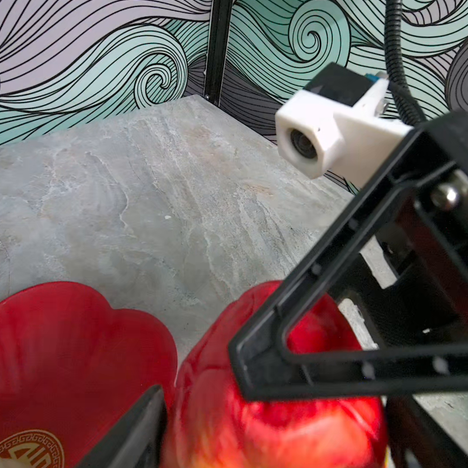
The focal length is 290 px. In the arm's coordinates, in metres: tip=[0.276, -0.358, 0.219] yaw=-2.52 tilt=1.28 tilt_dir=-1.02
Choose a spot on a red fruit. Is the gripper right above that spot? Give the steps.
Red fruit: pixel (267, 423)
Where the gripper would land: (269, 399)
Offset right in the image ~ -0.006 m
Offset up in the image ~ -0.012 m
Image right, in the arm's axes = (cos(yaw), sin(yaw)) = (cos(-2.52), sin(-2.52)) = (-0.813, -0.582)
Image up, in the arm's axes = (-sin(yaw), cos(yaw)) = (0.582, -0.813)
Move = offset right * image right + offset up * image up = -0.006 * (-0.813, -0.582) + (-0.012) * (0.582, -0.813) = (-0.002, 0.013) m
Target = tip + move = (0.276, -0.358) + (-0.002, 0.013) = (0.274, -0.345) m
Distance to move = sqrt((-0.002)**2 + 0.013**2) = 0.013 m
Lined up (within 0.02 m)? 0.013 < 0.02, so yes
